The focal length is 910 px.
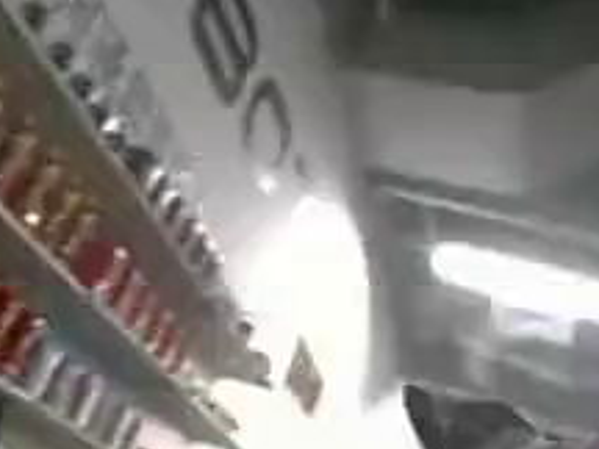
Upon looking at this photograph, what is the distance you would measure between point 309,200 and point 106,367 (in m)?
2.188

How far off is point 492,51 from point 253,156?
140.5 cm

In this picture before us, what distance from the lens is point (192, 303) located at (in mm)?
3047

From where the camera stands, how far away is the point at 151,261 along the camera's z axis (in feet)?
9.006

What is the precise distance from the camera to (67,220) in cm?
228.8

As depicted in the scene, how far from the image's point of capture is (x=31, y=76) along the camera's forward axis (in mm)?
1896

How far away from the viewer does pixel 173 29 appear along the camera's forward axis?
3.013 metres

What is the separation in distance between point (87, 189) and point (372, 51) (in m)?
2.735

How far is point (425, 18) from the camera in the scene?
15.663 ft

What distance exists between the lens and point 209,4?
3205mm

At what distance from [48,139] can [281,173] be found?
2312mm

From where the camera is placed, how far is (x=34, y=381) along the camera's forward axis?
8.050 ft

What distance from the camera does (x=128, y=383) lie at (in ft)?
9.876

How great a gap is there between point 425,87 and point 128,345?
2.528 meters

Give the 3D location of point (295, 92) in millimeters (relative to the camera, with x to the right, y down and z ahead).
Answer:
(-34, -617, 4259)

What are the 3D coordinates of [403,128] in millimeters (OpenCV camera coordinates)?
(551, -532, 5123)

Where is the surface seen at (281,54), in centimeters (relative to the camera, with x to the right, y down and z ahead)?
(-9.1, -74.9, 398.0)
